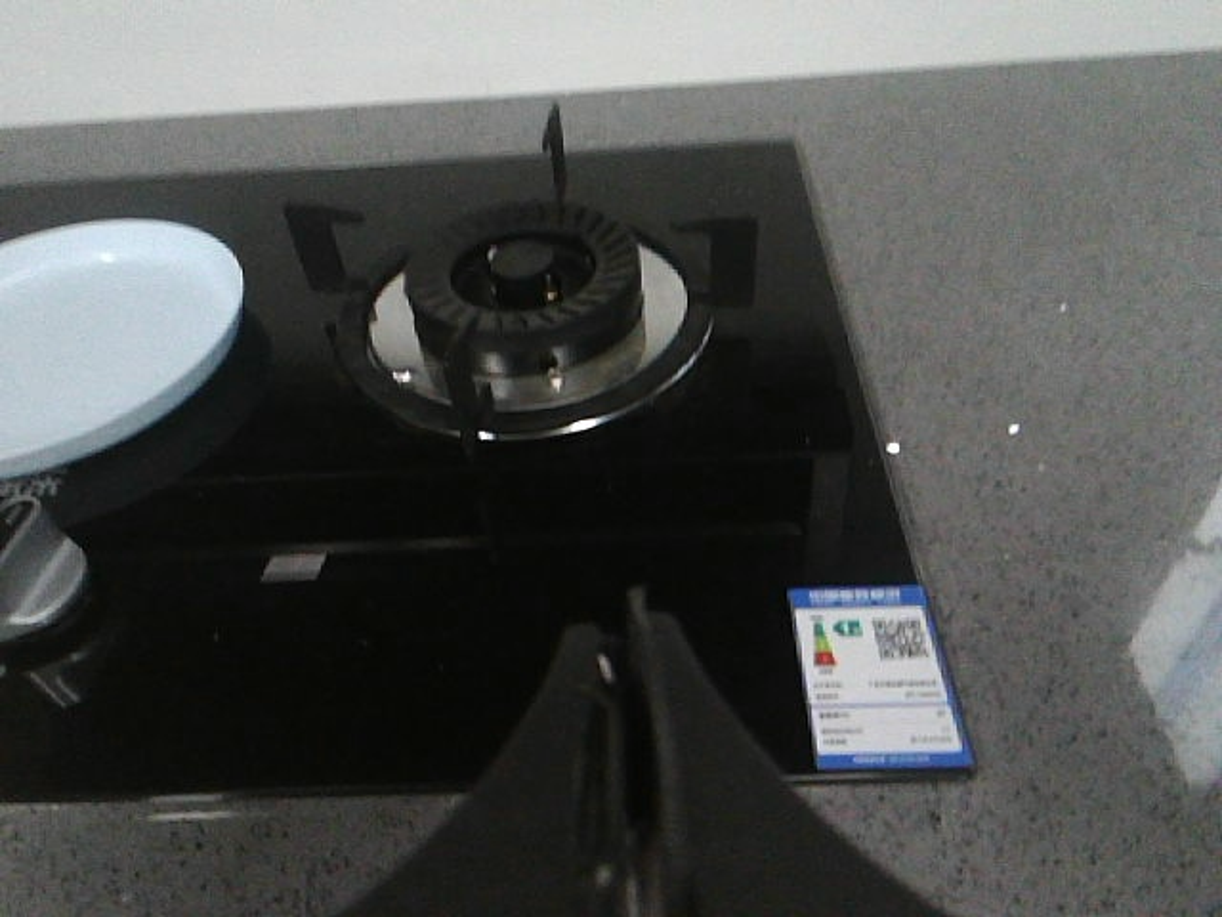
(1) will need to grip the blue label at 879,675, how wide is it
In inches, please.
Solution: 1.8 in, roughly.
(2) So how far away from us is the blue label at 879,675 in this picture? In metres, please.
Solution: Roughly 0.307 m from the viewpoint.
